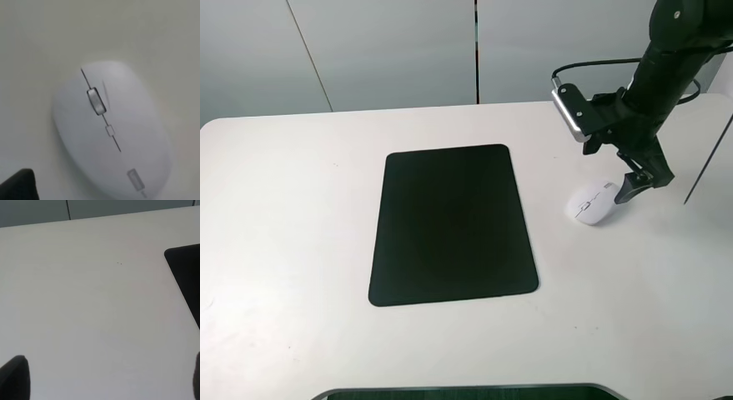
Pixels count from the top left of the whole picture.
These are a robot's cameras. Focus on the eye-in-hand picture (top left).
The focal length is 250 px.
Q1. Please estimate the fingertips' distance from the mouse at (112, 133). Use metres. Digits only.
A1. 0.035

